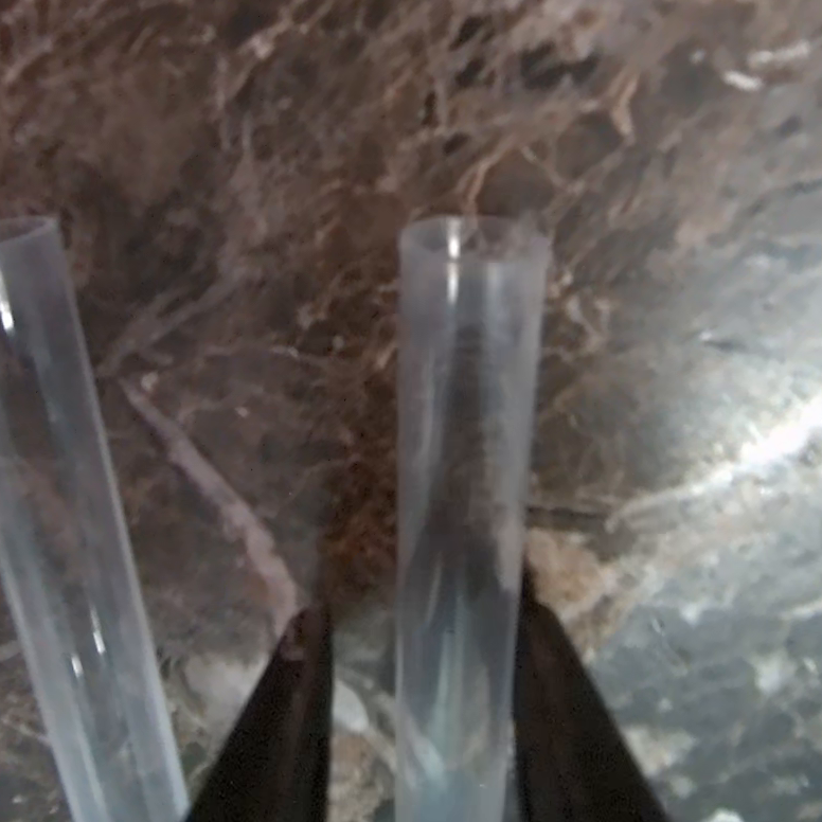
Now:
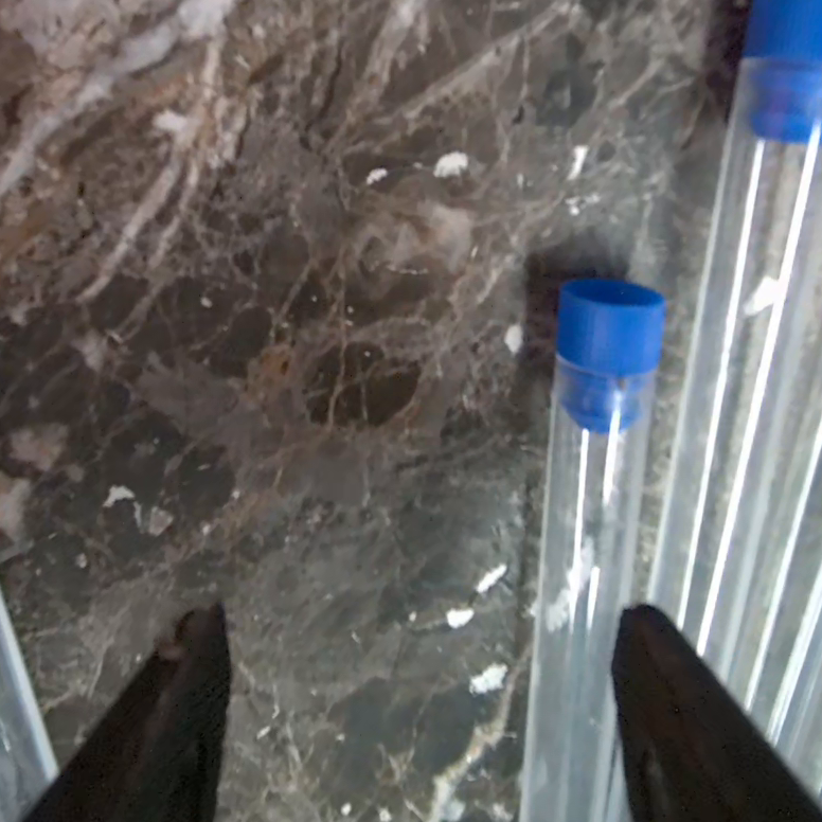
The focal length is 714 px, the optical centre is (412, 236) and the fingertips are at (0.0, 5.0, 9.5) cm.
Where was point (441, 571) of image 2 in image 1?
out of view
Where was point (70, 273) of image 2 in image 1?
[786, 585]
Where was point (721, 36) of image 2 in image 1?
out of view
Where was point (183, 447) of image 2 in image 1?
out of view
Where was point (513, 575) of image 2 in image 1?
out of view
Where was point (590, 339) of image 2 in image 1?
out of view
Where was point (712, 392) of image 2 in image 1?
out of view
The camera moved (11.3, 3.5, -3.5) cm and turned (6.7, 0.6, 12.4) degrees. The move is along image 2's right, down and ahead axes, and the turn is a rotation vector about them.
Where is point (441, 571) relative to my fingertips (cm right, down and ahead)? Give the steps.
In image 1: out of view, so can't triangulate
Depth ≈ 12.7 cm
Right of the camera ≈ 0.5 cm
Down from the camera ≈ 5.6 cm
Offset = (right, down, depth) - fingertips = (0.5, 5.6, 12.7) - (0.0, 5.0, 9.5) = (0.5, 0.6, 3.2) cm
Is that point where the fingertips would close? no
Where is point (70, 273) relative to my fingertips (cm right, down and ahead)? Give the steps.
In image 1: (786, 585)
Lens distortion: small
Without the rotation = (786, 585) rotated by (-6.7, -0.6, -12.4) degrees = (878, 596)
Parallax in x = 878 - 70 = 808 px
Pixels from centre = 878 - 412 = 466 px
Depth = (focal length × move right - pixels from centre × move ahead) / parallax = (714 × 11.3 - 466 × (-3.5)) / 808 = (8068.2 - (-1631)) / 808 = 9699.2 / 808 = 12.0 cm
Right of the camera = (x - centre x) × depth / focal length = (70 - 412) × 12.0 / 714 = -5.7 cm
Down from the camera = (y - centre y) × depth / focal length = (273 - 236) × 12.0 / 714 = 0.6 cm
Offset = (right, down, depth) - fingertips = (-5.7, 0.6, 12.0) - (0.0, 5.0, 9.5) = (-5.7, -4.4, 2.5) cm
Is that point where the fingertips would close? no
